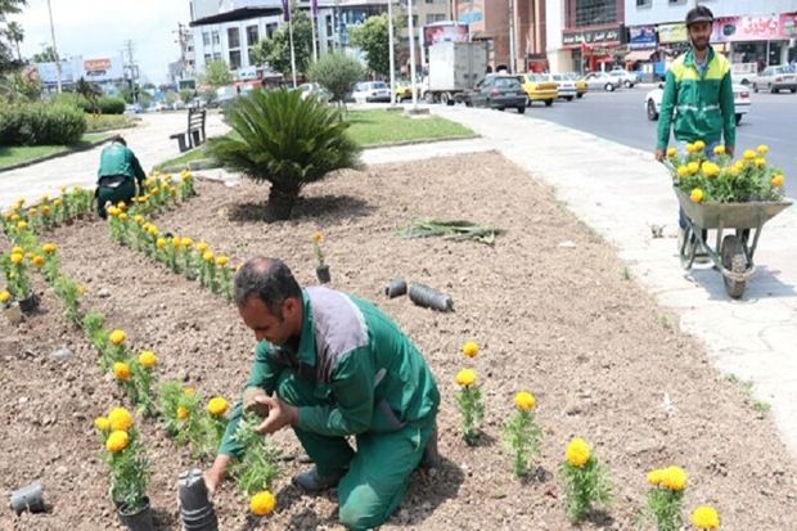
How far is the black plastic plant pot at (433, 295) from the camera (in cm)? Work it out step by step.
Edges: (407, 291), (453, 304)
True size ~ 32.5 cm
Size in the image = sqrt((453 - 407)**2 + (304 - 291)**2) = 48 px
Focal length ~ 800 px
Distance from the camera = focal length * true size / size in the image = 800 * 32.5 / 48 = 541.7 cm
